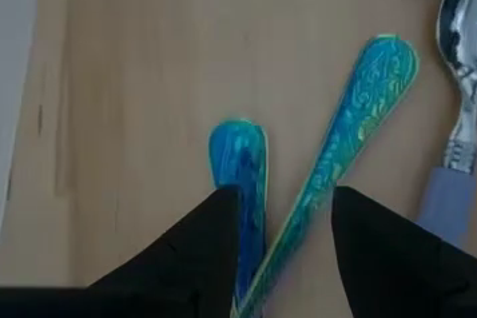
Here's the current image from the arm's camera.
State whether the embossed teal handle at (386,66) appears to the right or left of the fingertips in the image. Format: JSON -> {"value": "right"}
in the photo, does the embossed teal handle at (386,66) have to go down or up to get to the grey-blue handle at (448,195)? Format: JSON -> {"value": "down"}
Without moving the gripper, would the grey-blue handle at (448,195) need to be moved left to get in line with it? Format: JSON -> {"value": true}
